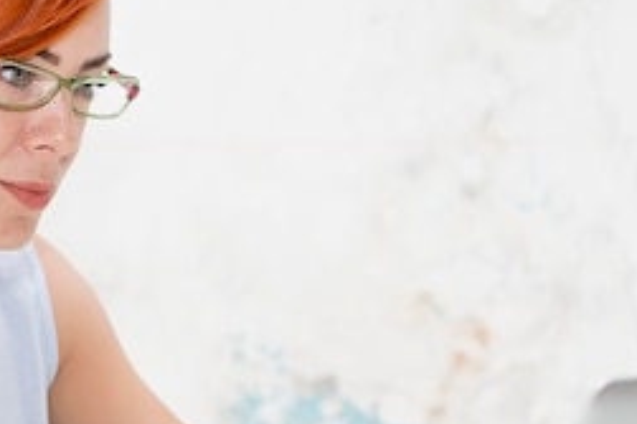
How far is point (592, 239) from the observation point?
288 centimetres

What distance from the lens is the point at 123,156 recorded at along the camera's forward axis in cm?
302

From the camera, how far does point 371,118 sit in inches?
116

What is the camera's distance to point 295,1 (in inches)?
117

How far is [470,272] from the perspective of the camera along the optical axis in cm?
292

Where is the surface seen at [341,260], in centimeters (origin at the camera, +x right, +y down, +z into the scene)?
(4, 8, 296)

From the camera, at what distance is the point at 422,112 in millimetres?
2933

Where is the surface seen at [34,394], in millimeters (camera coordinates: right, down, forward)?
(-244, 157, 1586)

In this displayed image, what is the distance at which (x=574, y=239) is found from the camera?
9.45 feet

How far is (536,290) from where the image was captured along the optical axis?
289 cm

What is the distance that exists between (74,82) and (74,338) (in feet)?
1.21

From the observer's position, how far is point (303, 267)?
297 centimetres

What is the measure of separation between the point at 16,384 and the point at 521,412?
145cm

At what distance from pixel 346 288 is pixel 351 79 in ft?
1.08

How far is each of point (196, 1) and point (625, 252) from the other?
2.58ft

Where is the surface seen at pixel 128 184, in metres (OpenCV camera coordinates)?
(-0.31, -0.05, 3.02)

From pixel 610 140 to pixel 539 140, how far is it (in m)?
0.11

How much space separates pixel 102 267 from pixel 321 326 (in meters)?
0.37
